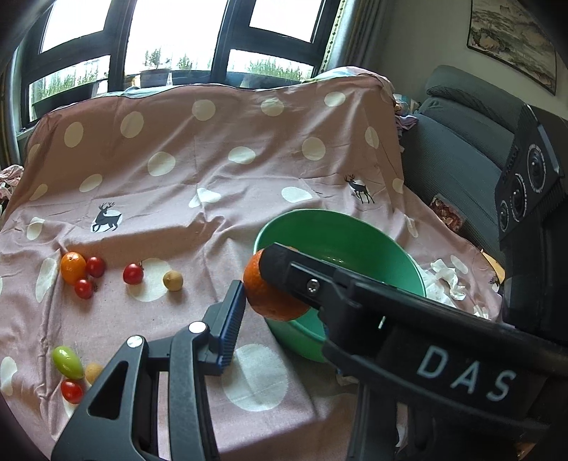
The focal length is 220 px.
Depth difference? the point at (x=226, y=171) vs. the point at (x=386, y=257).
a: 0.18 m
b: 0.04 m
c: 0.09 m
a
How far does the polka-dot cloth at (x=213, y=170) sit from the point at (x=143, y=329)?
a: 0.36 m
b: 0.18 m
a
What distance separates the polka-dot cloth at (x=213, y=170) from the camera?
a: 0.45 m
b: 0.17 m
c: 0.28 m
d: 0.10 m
a
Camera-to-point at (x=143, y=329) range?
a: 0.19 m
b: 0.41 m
a
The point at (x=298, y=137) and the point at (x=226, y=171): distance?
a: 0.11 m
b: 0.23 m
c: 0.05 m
b
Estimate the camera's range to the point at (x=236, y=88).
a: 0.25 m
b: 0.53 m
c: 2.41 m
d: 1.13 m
b
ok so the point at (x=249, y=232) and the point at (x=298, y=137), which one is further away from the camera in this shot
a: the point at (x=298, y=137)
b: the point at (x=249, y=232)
a
